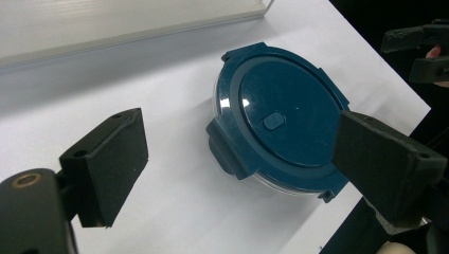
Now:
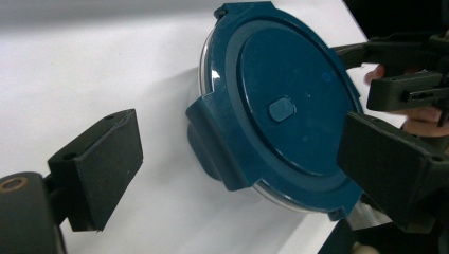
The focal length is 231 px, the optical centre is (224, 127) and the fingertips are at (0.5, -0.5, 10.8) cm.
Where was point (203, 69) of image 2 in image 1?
[215, 99]
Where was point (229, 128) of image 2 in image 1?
[234, 137]
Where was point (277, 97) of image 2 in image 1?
[270, 112]
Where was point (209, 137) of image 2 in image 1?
[222, 144]
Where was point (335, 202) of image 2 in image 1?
[323, 186]
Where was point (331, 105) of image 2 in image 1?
[319, 113]
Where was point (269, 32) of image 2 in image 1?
[263, 65]
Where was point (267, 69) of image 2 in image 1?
[261, 93]
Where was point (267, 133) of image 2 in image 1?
[263, 138]
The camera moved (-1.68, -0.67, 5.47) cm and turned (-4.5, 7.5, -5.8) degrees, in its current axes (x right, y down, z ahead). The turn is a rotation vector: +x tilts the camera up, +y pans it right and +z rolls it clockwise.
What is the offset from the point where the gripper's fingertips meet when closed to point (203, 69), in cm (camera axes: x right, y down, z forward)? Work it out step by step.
In image 1: (215, 99)
Lens distortion: small
Corrected for the turn = (215, 99) rotated by (4.5, -7.5, 5.8) degrees = (188, 78)
Parallax in x = 188 − 203 = -15 px
Pixels from centre = 188 − 224 = -36 px
Depth = (focal length × move right − pixels from centre × move ahead) ÷ parallax = (231 × (-1.68) − (-36) × 5.47) ÷ (-15) = (-388.08 − (-196.92)) ÷ (-15) = -191.16 ÷ (-15) = 12.7 cm
Right of the camera = (x − centre x) × depth ÷ focal length = (203 − 224) × 12.7 ÷ 231 = -1.2 cm
Down from the camera = (y − centre y) × depth ÷ focal length = (69 − 127) × 12.7 ÷ 231 = -3.2 cm
From the fingertips = (right, down, depth) − fingertips = (-1.2, -3.2, 12.7) − (0.5, -0.5, 10.8) = (-1.7, -2.7, 1.9) cm
Would the fingertips close on that exact spot? no
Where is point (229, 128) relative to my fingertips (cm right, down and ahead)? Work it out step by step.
In image 1: (234, 137)
Lens distortion: small
Corrected for the turn = (234, 137) rotated by (4.5, -7.5, 5.8) degrees = (204, 118)
Parallax in x = 204 − 229 = -25 px
Pixels from centre = 204 − 224 = -20 px
Depth = (focal length × move right − pixels from centre × move ahead) ÷ parallax = (231 × (-1.68) − (-20) × 5.47) ÷ (-25) = (-388.08 − (-109.4)) ÷ (-25) = -278.68 ÷ (-25) = 11.1 cm
Right of the camera = (x − centre x) × depth ÷ focal length = (229 − 224) × 11.1 ÷ 231 = 0.2 cm
Down from the camera = (y − centre y) × depth ÷ focal length = (128 − 127) × 11.1 ÷ 231 = 0.0 cm
From the fingertips = (right, down, depth) − fingertips = (0.2, 0.0, 11.1) − (0.5, -0.5, 10.8) = (-0.3, 0.5, 0.3) cm
Would the fingertips close on that exact spot? yes
